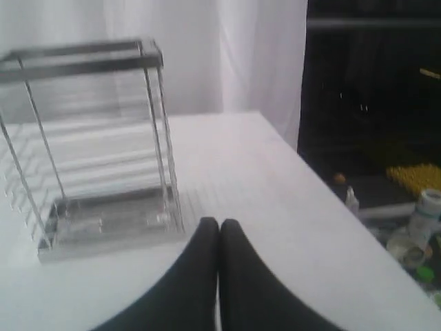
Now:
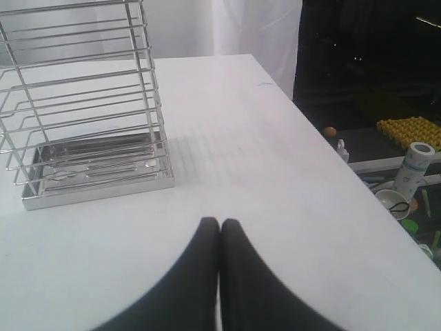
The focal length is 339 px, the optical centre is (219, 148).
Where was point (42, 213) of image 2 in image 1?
[57, 267]
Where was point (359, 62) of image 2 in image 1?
[365, 113]
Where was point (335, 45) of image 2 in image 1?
[340, 95]
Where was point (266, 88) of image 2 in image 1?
[272, 141]
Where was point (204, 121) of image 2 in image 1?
[213, 173]
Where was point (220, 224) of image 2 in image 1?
on the gripper
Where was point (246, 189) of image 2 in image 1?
hidden
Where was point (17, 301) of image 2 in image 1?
out of view
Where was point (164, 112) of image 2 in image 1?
[176, 169]
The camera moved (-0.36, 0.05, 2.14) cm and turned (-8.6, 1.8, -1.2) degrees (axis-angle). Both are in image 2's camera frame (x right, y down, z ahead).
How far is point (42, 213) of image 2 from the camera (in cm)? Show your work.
Match in image 1: (57, 267)
Lens distortion: small
Without the rotation = (57, 267) rotated by (8.6, -1.8, 1.2) degrees = (49, 210)
Disparity in x = 49 - 42 = 7 px, too small to triangulate
Estimated depth ~ 35.7 cm
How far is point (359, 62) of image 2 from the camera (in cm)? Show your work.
Match in image 1: (365, 113)
Lens distortion: small
Without the rotation = (365, 113) rotated by (8.6, -1.8, 1.2) degrees = (357, 64)
Disparity in x = 357 - 359 = -2 px, too small to triangulate
Estimated depth ~ 230.1 cm
